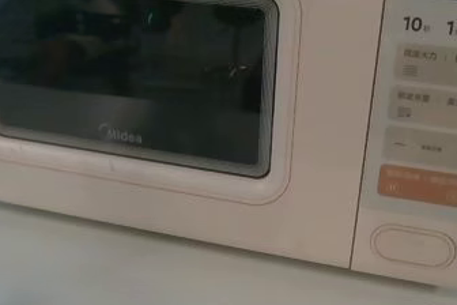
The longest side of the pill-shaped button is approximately fifty-seven millimetres.
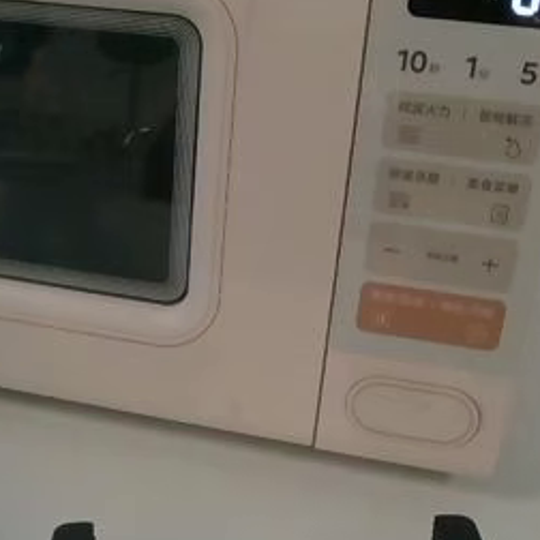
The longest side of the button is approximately fifty-six millimetres.
